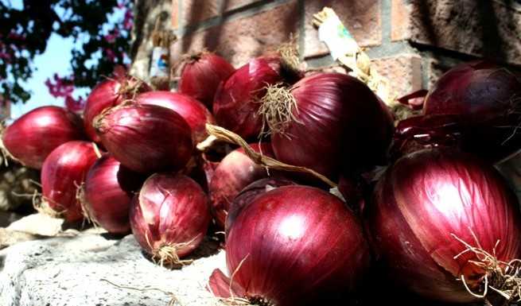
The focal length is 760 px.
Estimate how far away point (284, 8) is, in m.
0.773
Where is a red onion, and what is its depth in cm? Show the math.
Location: (329, 124)
Opposite edges: (261, 111), (391, 133)
Span in the image = sqrt((391 - 261)^2 + (133 - 111)^2) = 132 px
True span: about 9.1 cm
Distance from the camera = focal length * true span / span in the image = 760 * 9.1 / 132 = 52.4 cm
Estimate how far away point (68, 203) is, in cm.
74.7
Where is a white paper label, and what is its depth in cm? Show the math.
Location: (336, 37)
Opposite edges: (324, 21), (349, 53)
Span in the image = sqrt((349 - 324)^2 + (53 - 21)^2) = 41 px
True span: about 3.6 cm
Distance from the camera = focal length * true span / span in the image = 760 * 3.6 / 41 = 66.7 cm
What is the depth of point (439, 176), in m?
0.453
